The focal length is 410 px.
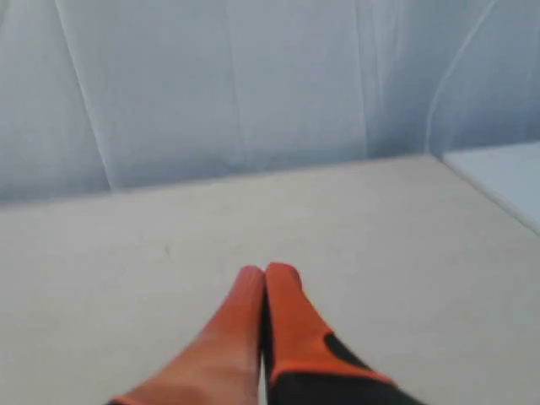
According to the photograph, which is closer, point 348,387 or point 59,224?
point 348,387

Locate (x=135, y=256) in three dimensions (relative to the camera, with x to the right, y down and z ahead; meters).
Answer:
(-0.166, 0.088, 0.519)

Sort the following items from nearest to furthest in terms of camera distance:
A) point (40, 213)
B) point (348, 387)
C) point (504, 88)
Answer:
point (348, 387) < point (40, 213) < point (504, 88)

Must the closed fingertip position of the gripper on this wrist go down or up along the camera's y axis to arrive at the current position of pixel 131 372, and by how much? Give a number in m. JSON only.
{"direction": "down", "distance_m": 0.131}

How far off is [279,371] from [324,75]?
0.65m

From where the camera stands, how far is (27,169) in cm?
70.2

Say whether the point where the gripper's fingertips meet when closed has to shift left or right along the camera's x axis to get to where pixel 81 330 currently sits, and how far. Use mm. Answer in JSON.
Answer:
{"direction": "left", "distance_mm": 184}

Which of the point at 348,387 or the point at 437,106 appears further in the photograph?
the point at 437,106

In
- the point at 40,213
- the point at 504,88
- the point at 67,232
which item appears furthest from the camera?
the point at 504,88

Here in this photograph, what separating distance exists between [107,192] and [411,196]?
19.74 inches

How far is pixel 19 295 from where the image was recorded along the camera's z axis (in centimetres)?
47.0

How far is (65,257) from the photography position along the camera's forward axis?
0.53 metres

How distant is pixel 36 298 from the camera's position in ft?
1.52

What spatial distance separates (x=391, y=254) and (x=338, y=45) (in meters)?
0.35

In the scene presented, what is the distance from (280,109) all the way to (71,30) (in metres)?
0.34

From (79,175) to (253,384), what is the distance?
723 millimetres

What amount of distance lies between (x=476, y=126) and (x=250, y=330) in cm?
76.5

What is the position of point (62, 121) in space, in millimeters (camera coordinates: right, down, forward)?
(-332, -103, 673)

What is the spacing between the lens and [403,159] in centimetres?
71.0

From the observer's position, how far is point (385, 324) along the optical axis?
1.263ft

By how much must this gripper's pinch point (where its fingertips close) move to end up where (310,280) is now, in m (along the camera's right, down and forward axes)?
(0.045, 0.071, 0.328)

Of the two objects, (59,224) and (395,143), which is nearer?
(59,224)

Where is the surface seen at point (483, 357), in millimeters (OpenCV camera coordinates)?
(176, 141, 344)

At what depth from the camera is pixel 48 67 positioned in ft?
2.09

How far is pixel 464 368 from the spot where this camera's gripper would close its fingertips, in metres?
0.29

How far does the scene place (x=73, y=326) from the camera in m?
0.42

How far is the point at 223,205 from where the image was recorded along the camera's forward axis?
0.62 m
